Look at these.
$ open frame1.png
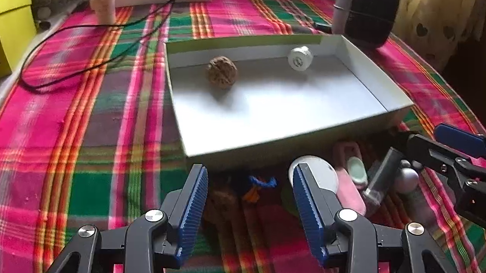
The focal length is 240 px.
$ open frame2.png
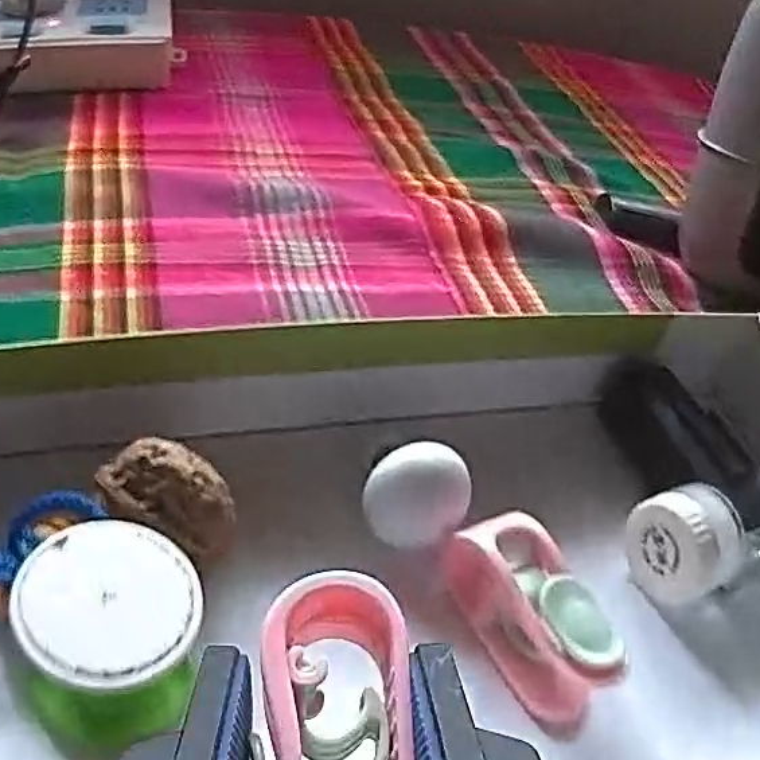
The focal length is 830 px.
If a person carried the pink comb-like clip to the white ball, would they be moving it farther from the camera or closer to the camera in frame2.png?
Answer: farther
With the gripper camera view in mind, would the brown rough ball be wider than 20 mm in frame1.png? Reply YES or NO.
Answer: YES
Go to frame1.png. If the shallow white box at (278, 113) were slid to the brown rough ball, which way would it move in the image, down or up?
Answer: up
